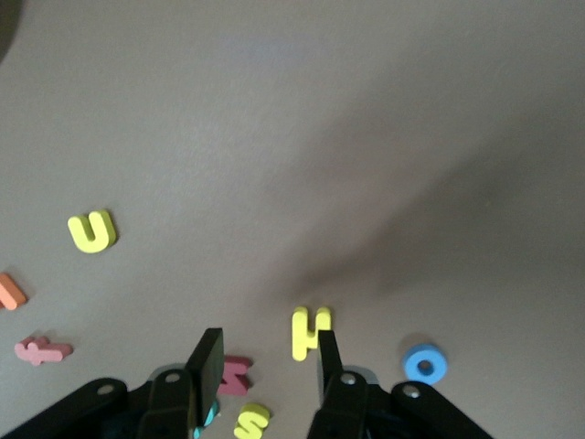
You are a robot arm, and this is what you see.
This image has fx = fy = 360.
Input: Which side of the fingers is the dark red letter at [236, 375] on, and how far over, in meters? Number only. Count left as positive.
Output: +0.027
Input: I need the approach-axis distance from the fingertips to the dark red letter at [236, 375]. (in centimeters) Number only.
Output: 6.1
